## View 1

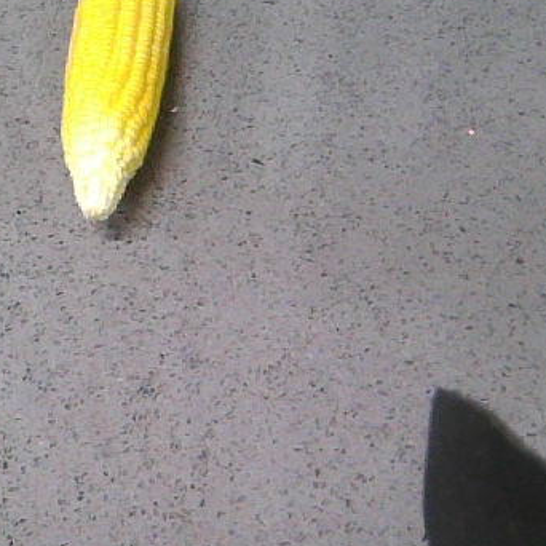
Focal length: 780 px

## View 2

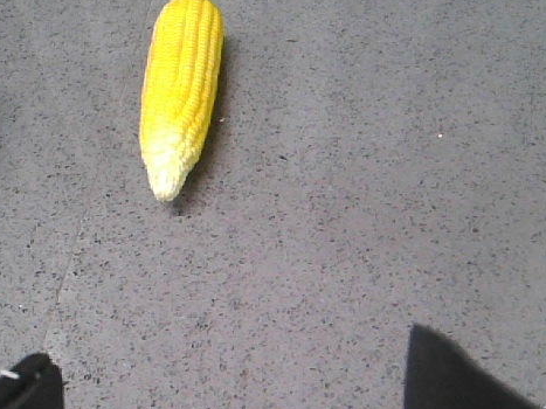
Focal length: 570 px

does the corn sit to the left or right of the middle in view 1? left
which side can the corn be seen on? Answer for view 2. left
